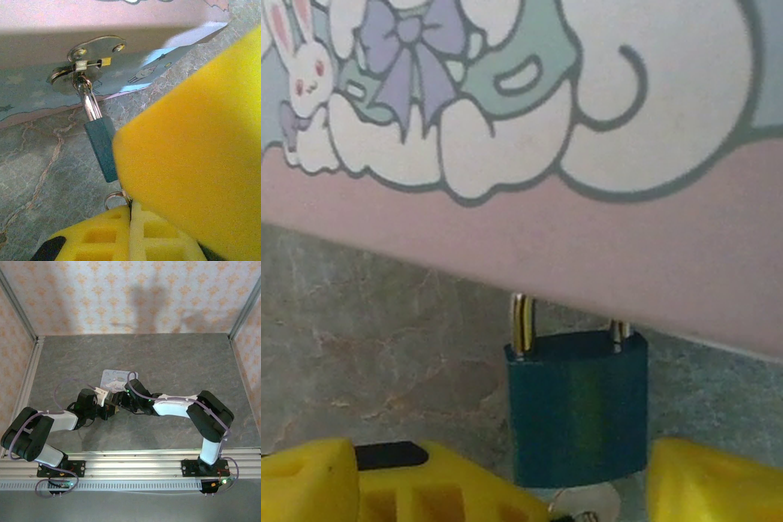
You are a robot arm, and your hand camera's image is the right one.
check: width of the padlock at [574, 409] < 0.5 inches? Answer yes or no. no
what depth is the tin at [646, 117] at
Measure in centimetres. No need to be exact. 5 centimetres or so.
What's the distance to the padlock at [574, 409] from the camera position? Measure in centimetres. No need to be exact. Somewhere near 9 centimetres.
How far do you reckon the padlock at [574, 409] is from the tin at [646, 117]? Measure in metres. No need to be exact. My estimate is 0.06 metres.
